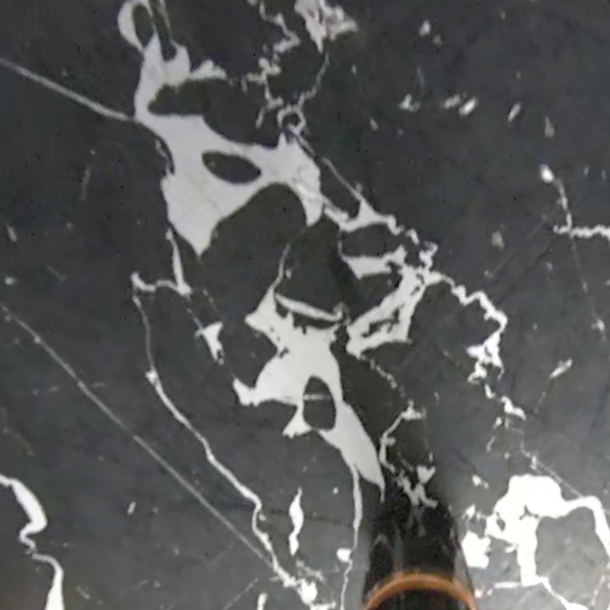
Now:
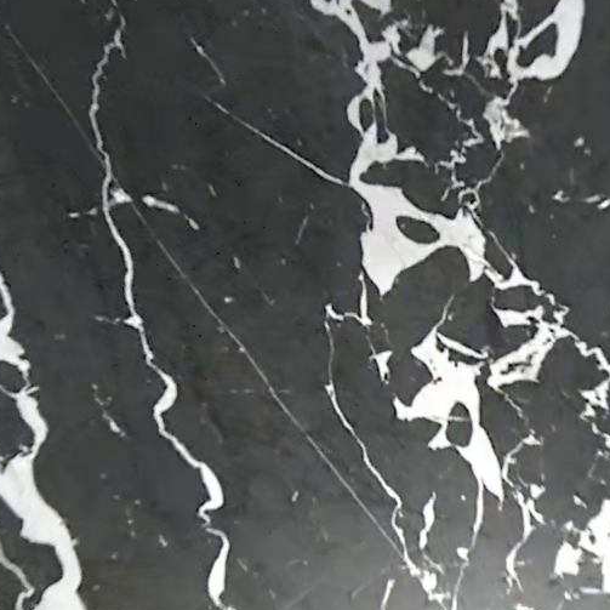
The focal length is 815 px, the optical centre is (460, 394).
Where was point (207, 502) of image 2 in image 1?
[28, 525]
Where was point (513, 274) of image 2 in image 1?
[361, 210]
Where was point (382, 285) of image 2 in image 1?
[197, 242]
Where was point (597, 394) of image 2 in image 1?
[486, 350]
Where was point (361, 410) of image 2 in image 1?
[195, 398]
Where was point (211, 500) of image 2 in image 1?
[32, 521]
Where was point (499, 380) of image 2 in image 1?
[360, 344]
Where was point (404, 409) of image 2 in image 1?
[247, 391]
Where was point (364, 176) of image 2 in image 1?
[153, 106]
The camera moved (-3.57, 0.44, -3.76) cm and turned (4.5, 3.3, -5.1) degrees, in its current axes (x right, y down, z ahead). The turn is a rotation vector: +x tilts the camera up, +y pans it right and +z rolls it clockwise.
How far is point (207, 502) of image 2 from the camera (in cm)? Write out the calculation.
In image 1: (28, 525)
Lens distortion: small, but non-square pixels can throw off triangulation
Depth by eye ≈ 18.6 cm
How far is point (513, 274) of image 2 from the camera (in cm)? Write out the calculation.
In image 1: (361, 210)
Lens distortion: small, but non-square pixels can throw off triangulation
Depth by eye ≈ 18.4 cm
